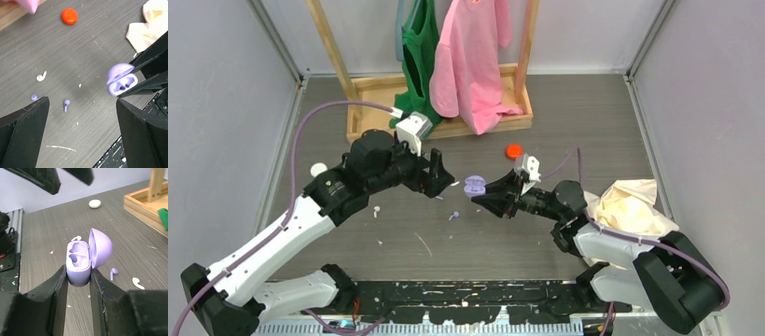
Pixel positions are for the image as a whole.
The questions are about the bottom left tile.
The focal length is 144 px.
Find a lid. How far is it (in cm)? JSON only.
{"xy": [101, 247], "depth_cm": 11.1}
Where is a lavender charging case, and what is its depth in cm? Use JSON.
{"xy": [78, 262], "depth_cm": 12.0}
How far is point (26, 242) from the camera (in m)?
0.506
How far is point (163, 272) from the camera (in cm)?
33.2
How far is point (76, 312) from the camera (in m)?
0.299
